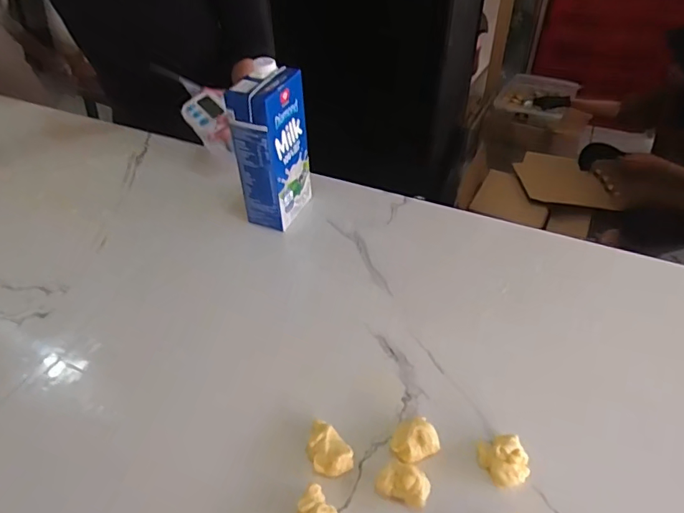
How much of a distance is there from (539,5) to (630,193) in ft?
3.08

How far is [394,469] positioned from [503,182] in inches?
58.09

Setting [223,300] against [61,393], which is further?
[223,300]

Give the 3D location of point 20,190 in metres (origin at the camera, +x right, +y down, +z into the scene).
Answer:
(-0.478, -0.099, 0.744)

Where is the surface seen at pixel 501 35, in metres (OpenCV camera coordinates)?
(0.625, -0.863, 1.954)

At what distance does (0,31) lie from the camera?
1236 millimetres

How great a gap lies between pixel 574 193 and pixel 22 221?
5.427 feet

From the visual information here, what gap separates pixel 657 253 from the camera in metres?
1.82

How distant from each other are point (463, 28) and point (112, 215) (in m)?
1.08

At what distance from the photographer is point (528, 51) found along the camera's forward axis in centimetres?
226.1

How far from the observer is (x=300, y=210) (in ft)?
2.35

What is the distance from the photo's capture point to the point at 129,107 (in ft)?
2.94

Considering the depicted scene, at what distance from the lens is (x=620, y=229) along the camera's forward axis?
5.753ft

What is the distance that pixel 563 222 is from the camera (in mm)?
1711

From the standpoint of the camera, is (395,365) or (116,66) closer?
(395,365)

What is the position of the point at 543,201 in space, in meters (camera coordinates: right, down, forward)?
(0.694, -0.190, 1.721)

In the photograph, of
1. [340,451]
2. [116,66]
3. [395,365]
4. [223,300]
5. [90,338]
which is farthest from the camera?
[116,66]

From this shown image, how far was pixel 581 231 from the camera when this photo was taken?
1695 millimetres

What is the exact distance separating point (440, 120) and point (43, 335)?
1.16 metres

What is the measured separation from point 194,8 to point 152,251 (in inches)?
16.37

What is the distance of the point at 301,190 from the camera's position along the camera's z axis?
0.70 meters

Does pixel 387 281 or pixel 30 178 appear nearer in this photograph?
pixel 387 281

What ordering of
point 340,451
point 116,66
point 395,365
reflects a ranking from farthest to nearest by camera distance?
point 116,66 → point 395,365 → point 340,451
